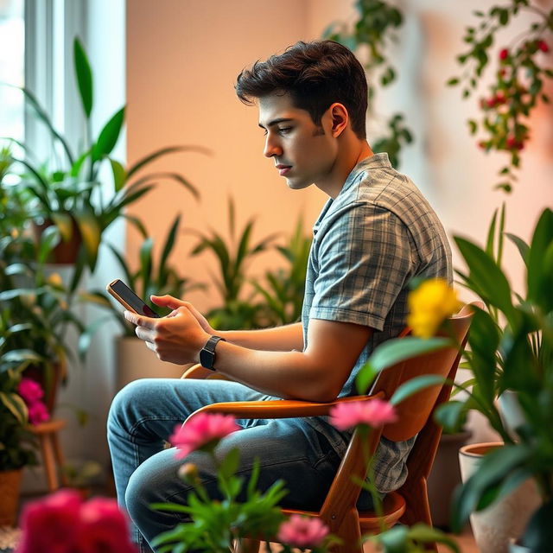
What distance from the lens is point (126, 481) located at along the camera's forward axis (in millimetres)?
1920

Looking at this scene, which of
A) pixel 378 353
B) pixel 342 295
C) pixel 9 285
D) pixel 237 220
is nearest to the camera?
pixel 378 353

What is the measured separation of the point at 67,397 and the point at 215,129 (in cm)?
138

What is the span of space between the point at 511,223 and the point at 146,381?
1501 mm

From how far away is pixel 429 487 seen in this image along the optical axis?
2914 millimetres

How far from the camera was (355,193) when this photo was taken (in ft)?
5.36

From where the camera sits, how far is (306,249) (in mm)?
3521

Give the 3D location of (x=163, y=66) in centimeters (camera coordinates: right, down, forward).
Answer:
(-49, -92, 368)

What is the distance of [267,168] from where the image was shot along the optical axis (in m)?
3.96

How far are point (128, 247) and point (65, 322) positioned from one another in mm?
449

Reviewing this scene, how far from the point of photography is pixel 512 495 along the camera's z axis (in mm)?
1976

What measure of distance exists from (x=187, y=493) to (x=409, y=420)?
1.47ft

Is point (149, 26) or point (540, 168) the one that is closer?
point (540, 168)

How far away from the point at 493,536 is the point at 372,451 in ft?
2.13

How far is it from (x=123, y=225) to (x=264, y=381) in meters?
2.19

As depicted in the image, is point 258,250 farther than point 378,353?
Yes

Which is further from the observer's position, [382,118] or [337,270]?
[382,118]

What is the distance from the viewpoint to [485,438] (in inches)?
120

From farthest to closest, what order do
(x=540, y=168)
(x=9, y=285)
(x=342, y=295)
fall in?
(x=9, y=285) > (x=540, y=168) > (x=342, y=295)

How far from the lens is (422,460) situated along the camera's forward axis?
70.4 inches

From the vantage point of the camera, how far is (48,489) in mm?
3369

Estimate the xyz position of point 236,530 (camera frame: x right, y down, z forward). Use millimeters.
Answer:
(-58, 365, 1206)

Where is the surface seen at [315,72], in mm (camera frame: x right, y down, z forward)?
(81, -423, 1739)
